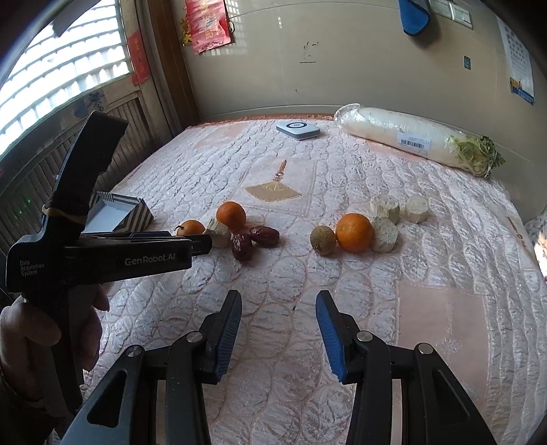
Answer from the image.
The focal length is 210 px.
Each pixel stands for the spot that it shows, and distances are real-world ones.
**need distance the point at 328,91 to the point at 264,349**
73.3 cm

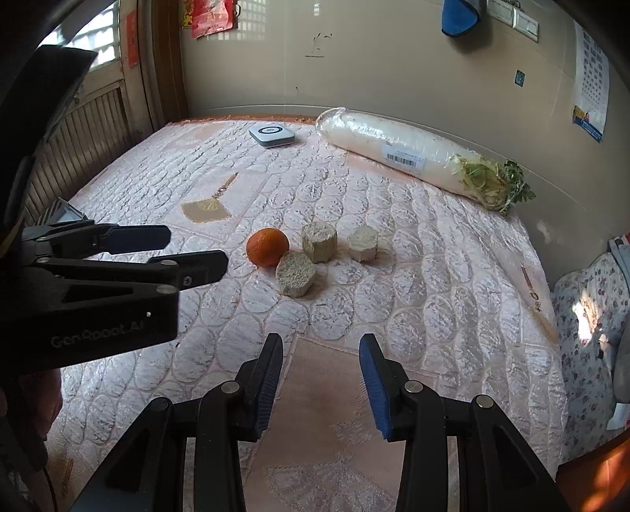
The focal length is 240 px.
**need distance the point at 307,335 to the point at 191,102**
90.1 cm

